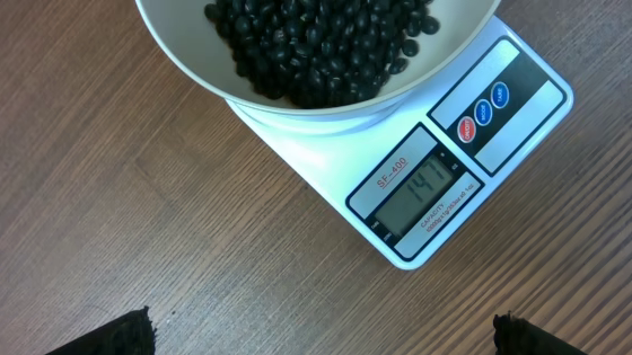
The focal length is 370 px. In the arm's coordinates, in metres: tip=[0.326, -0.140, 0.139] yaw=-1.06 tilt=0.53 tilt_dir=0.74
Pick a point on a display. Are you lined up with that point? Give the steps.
Display: pixel (420, 191)
Going straight down, the gripper lands at: (361, 268)
Offset right in the image ≈ 0.036 m
Offset up in the image ≈ 0.050 m
Image right, in the arm's axes = (cos(yaw), sin(yaw)) = (cos(-1.06), sin(-1.06)) = (0.489, -0.872)
Image up, in the arm's axes = (-sin(yaw), cos(yaw)) = (0.872, 0.489)
Move = offset right × image right + offset up × image up = 0.036 × (0.489, -0.872) + 0.050 × (0.872, 0.489) = (0.061, -0.007) m
New position = tip + move = (0.326, -0.140) + (0.061, -0.007) = (0.387, -0.147) m
Distance to move = √(0.061² + (-0.007)²) = 0.061 m
Lined up (within 0.02 m)? 0.061 ≥ 0.02, so no
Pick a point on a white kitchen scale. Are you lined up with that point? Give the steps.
White kitchen scale: pixel (405, 172)
Going straight down, the gripper lands at: (361, 268)
Offset right in the image ≈ 0.027 m
Offset up in the image ≈ 0.061 m
Image right, in the arm's axes = (cos(yaw), sin(yaw)) = (cos(-1.06), sin(-1.06)) = (0.489, -0.872)
Image up, in the arm's axes = (-sin(yaw), cos(yaw)) = (0.872, 0.489)
Move = offset right × image right + offset up × image up = 0.027 × (0.489, -0.872) + 0.061 × (0.872, 0.489) = (0.066, 0.006) m
New position = tip + move = (0.326, -0.140) + (0.066, 0.006) = (0.392, -0.134) m
Distance to move = √(0.066² + 0.006²) = 0.066 m
Lined up (within 0.02 m)? 0.066 ≥ 0.02, so no
